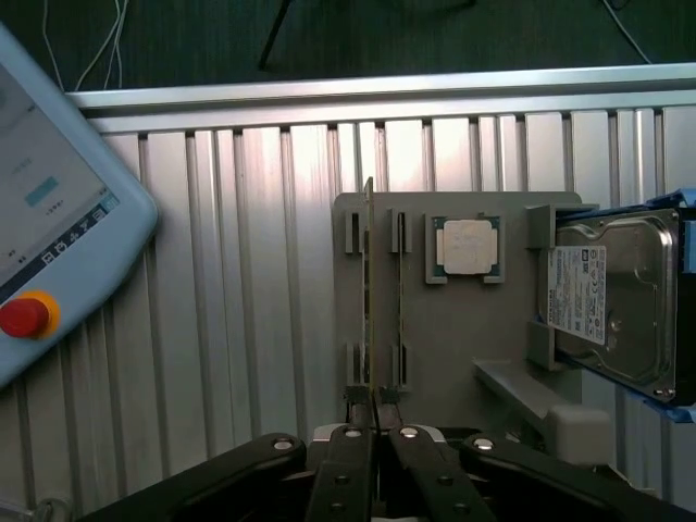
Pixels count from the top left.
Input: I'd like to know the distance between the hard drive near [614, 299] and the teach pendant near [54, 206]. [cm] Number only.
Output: 39.9
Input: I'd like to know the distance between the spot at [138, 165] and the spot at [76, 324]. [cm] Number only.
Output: 13.7
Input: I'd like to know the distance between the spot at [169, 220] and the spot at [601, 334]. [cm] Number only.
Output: 33.3
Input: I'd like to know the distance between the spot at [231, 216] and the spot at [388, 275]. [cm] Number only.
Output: 14.1
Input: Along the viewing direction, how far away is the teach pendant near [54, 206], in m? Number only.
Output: 0.328
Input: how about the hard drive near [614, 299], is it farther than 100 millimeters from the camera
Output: Yes
